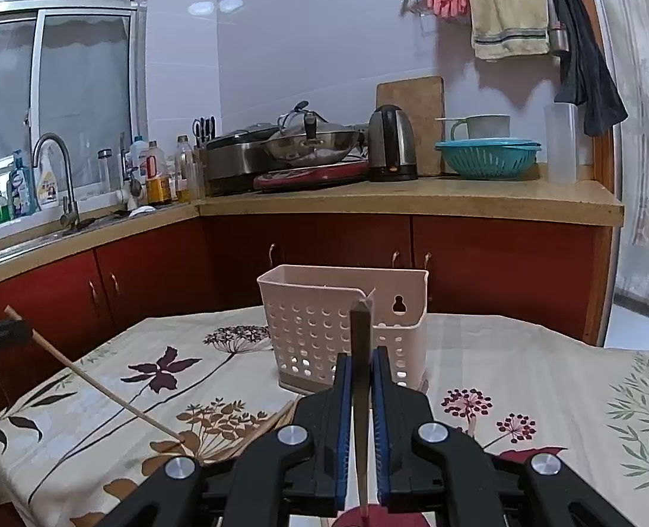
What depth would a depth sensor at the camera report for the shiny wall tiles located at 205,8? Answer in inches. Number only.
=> 61.2
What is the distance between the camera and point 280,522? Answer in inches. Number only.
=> 2.2
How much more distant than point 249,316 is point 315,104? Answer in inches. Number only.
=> 27.6
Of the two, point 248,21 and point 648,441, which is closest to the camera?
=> point 648,441
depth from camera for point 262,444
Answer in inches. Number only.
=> 3.0
